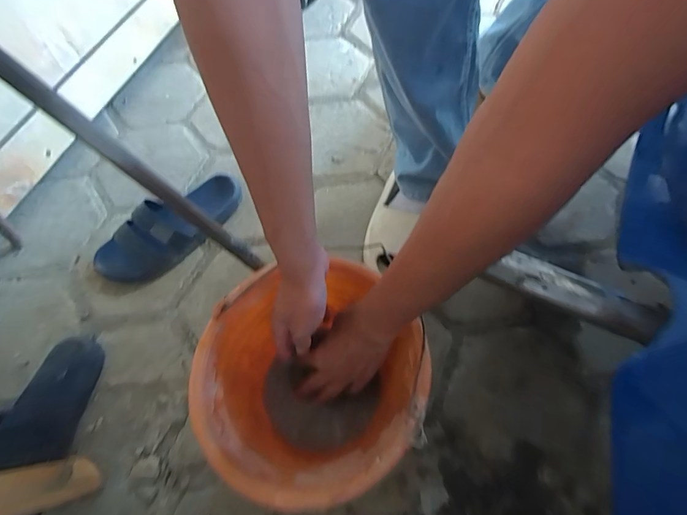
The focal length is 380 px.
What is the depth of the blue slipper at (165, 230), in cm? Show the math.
Edge pixels: (107, 279), (228, 175)
Physical size parallel to the image plane ~ 25.7 cm
Apparent size = sqrt((228 - 107)**2 + (279 - 175)**2) = 160 px
Depth = focal length * physical size / apparent size = 380 * 25.7 / 160 = 61.0 cm
